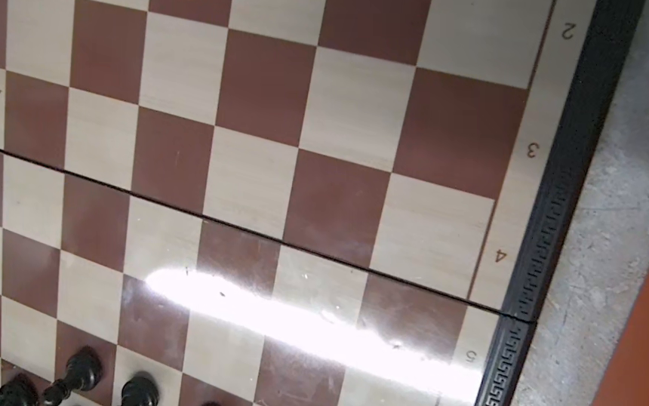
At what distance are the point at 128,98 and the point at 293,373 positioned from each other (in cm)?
11.1

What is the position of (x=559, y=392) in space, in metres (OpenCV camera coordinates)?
(0.078, 0.059, 0.180)

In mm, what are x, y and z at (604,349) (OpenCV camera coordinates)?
(88, 44, 173)

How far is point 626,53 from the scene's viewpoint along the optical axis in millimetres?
142

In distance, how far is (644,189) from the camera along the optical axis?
0.525 ft

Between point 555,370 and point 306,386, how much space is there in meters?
0.084

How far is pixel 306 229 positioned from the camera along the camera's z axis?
17.3 cm

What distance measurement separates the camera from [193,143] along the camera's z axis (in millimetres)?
177

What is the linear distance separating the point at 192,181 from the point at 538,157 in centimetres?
11.2

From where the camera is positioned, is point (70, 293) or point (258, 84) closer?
point (258, 84)

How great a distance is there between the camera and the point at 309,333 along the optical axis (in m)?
0.181

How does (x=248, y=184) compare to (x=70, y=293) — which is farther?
(x=70, y=293)

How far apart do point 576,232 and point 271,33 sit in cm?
11.2

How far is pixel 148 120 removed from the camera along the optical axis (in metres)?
0.180

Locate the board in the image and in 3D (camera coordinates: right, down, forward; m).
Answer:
[243,101], at (-0.028, -0.032, 0.169)

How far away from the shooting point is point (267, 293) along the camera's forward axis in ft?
0.598

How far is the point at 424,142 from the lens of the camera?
0.518ft
